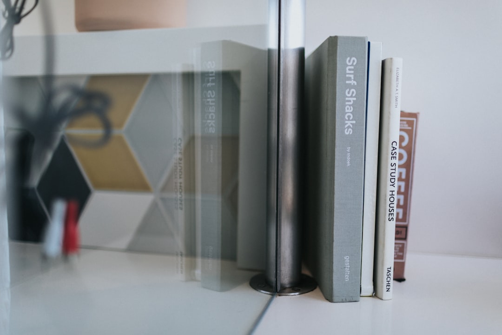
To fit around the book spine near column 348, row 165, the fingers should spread 0.032 m.
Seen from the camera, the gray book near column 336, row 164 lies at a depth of 0.699 m.
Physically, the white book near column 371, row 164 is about 0.288 m in length.
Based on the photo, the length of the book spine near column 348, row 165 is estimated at 0.296 m.
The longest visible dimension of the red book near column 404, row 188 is 0.209 m.
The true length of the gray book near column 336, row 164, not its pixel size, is 0.301 m.
